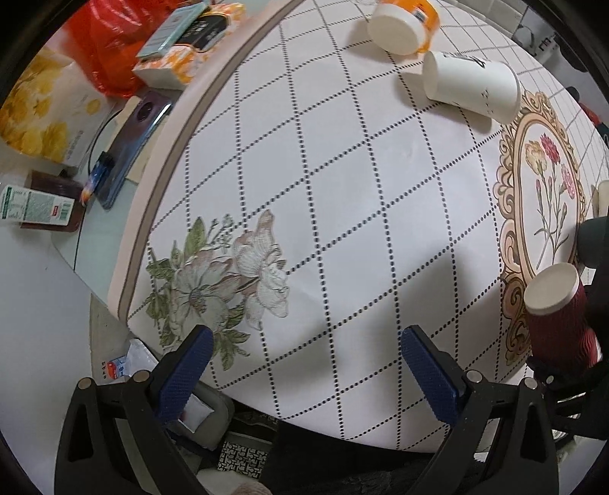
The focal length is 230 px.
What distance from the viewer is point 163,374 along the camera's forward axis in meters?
0.07

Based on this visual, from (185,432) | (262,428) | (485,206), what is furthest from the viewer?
(262,428)

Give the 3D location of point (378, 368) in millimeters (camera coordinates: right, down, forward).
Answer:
(64, 96, 184)

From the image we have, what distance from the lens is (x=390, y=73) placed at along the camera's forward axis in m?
0.18

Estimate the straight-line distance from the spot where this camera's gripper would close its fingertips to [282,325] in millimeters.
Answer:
69

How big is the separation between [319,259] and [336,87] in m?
0.17

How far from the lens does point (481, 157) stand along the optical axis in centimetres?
16.9

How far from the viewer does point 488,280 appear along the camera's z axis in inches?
6.74

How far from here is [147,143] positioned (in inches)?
8.28

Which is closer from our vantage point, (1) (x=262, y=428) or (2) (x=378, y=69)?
(2) (x=378, y=69)

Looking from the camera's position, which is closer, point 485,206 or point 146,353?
point 485,206

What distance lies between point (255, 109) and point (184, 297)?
0.20 metres

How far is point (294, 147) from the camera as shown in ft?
0.63

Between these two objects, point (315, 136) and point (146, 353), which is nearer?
point (315, 136)

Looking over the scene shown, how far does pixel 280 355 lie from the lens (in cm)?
19.3

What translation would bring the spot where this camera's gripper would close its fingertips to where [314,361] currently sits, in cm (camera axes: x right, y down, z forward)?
(0.8, 5.5, 5.9)

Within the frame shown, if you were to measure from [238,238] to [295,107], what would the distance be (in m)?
0.14

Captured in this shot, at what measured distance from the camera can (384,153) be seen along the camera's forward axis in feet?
0.60

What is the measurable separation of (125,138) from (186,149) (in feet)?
0.40

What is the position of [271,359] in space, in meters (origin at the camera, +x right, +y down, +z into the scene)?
(-0.030, 0.090, 0.194)

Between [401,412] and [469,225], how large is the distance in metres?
0.19

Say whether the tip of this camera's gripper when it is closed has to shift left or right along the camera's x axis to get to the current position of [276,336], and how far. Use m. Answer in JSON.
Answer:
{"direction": "left", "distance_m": 0.025}

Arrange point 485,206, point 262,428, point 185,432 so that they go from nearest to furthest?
point 485,206 < point 185,432 < point 262,428

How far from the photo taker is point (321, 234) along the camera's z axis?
0.619 feet

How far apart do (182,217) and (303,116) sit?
0.15 m

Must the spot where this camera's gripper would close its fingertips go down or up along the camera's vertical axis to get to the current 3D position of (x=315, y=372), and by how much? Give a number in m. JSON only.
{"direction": "down", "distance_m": 0.066}

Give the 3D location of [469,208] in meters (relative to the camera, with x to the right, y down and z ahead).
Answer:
(0.151, -0.047, 0.173)
